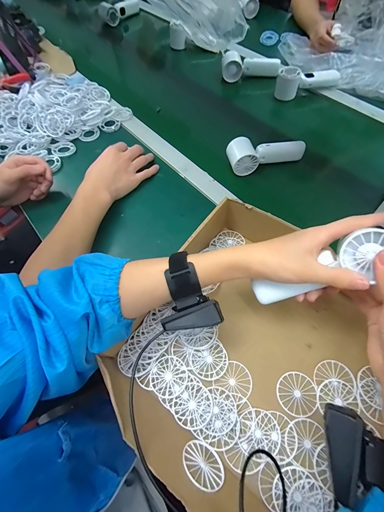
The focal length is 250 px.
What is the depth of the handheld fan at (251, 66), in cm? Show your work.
Edges: (221, 66), (282, 66)
True span ≈ 17.2 cm
Span in pixels = 282 - 221 = 61 px
Depth = focal length × true span / span in pixels = 250 × 17.2 / 61 = 70.5 cm
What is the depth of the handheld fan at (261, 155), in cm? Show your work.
Edges: (229, 163), (304, 142)
True span ≈ 16.3 cm
Span in pixels = √((304 - 229)² + (163 - 142)²) = 78 px
Depth = focal length × true span / span in pixels = 250 × 16.3 / 78 = 52.2 cm
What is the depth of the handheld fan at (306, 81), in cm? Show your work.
Edges: (276, 77), (338, 82)
True span ≈ 15.8 cm
Span in pixels = √((338 - 276)² + (82 - 77)²) = 62 px
Depth = focal length × true span / span in pixels = 250 × 15.8 / 62 = 63.7 cm
